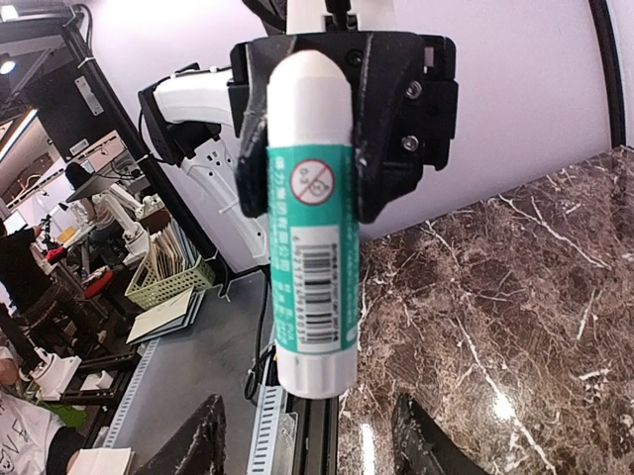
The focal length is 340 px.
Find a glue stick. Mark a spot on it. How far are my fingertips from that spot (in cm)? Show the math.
Where the fingertips would meet: at (308, 410), depth: about 9.4 cm
Glue stick: at (311, 165), depth: about 7.2 cm
Ahead = object depth - fingertip depth = 7.2 - 9.4 = -2.2 cm
Right of the fingertips: about 0.0 cm
Down from the fingertips: about -6.8 cm
Distance = sqrt(ahead^2 + right^2 + down^2) = sqrt((-2.2)^2 + 0.0^2 + (-6.8)^2) = 7.1 cm
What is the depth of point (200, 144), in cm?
44.7
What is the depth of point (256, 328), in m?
0.621
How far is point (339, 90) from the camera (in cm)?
7.2
